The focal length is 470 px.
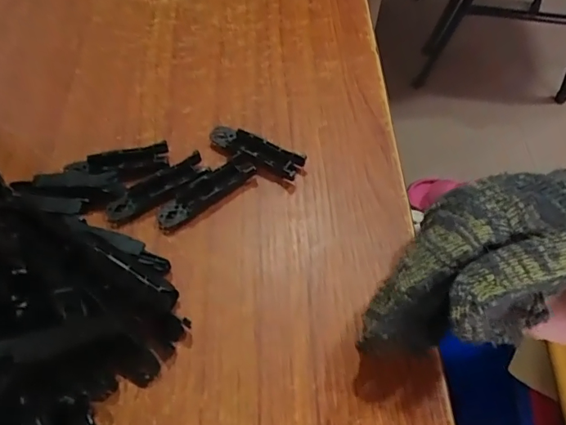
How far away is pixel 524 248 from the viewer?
0.697 feet

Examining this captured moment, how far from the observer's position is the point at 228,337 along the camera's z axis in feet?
0.814

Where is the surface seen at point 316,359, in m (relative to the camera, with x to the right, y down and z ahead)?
(0.017, 0.076, 0.243)

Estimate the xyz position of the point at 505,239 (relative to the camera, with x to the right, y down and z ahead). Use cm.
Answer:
(10.3, 1.2, 21.8)

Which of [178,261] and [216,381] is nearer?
[216,381]

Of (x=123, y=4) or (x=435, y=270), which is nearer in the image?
(x=435, y=270)

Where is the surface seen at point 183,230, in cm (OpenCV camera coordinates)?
(-5.9, 1.0, 28.0)

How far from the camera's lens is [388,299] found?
215 mm

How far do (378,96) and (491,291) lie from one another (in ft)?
0.589

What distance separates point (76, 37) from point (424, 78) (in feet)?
3.275

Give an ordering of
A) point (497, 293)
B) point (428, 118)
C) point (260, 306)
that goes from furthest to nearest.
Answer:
point (428, 118) > point (260, 306) > point (497, 293)

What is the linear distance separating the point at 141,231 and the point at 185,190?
0.036 meters

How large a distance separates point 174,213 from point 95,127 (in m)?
0.100

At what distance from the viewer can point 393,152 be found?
0.309 m

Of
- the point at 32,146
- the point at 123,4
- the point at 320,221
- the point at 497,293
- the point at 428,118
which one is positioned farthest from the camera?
the point at 428,118

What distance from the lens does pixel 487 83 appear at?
1.240 m

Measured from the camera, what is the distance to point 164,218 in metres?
0.282

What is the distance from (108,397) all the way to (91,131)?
0.181 meters

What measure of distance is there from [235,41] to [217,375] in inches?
10.02

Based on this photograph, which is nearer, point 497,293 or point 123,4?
point 497,293

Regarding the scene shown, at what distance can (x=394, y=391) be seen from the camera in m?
0.232

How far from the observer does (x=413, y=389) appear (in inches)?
9.13

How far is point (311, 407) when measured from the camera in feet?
0.756
